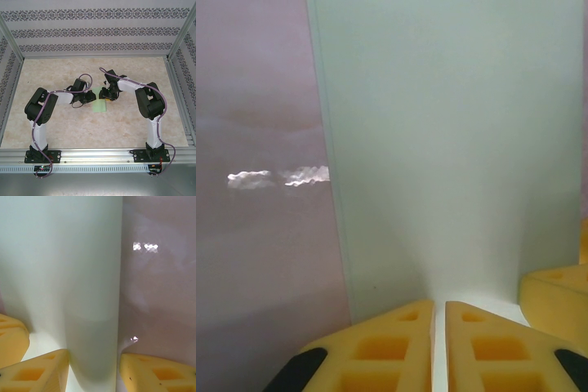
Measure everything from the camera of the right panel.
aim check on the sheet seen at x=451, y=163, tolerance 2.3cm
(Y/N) N
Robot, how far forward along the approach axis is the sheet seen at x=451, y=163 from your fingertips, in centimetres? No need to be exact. ~2cm
